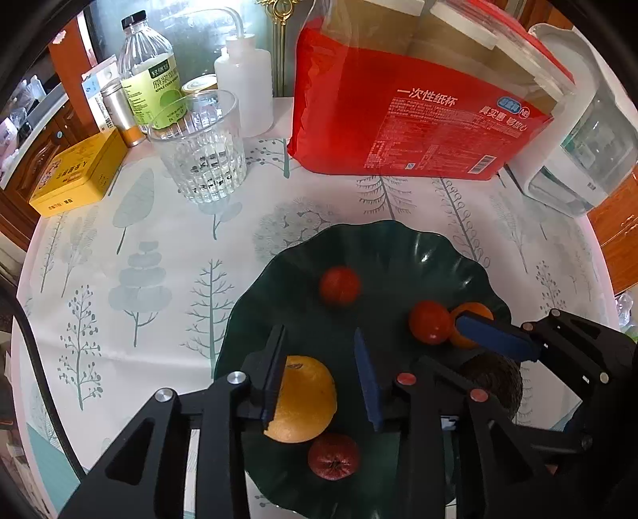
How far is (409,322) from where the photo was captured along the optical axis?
0.17 metres

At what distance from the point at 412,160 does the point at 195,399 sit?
258mm

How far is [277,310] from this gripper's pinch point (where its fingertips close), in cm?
4.7

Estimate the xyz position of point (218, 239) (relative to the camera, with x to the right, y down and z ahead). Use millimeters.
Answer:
(-88, -27, 204)

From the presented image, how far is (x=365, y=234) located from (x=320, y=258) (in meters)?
0.04

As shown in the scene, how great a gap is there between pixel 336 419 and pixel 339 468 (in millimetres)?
39

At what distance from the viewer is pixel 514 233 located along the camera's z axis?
24.0cm

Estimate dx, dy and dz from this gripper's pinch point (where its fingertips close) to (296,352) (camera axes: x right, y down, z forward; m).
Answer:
(-0.015, 0.023, 0.035)

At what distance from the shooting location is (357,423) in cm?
15.1

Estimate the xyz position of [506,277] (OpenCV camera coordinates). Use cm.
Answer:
(21.0, 0.7, 21.4)

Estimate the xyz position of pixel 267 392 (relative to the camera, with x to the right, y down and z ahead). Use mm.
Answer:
(-16, 39, 71)

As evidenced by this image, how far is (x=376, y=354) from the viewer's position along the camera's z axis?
0.303ft

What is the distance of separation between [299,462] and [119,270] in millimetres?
231

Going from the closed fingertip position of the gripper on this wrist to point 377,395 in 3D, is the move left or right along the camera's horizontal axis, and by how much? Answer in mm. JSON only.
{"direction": "right", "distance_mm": 20}

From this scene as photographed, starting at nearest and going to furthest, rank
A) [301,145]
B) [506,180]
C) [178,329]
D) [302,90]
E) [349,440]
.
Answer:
[349,440] < [302,90] < [178,329] < [301,145] < [506,180]

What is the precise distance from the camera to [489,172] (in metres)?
0.25

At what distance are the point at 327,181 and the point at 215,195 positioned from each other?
4.44 inches

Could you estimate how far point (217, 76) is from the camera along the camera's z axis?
0.18m

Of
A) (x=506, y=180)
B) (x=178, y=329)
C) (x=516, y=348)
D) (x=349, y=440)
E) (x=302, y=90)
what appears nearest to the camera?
(x=516, y=348)

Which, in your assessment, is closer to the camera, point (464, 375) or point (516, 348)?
point (516, 348)

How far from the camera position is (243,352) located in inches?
5.91

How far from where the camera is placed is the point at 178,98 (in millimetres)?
215

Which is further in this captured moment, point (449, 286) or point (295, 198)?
point (295, 198)

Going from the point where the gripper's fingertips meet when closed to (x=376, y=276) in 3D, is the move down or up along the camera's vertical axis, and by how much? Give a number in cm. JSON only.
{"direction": "up", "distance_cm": 3.0}

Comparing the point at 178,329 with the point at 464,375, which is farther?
the point at 178,329

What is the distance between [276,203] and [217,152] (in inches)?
2.88

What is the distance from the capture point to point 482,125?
0.530 feet
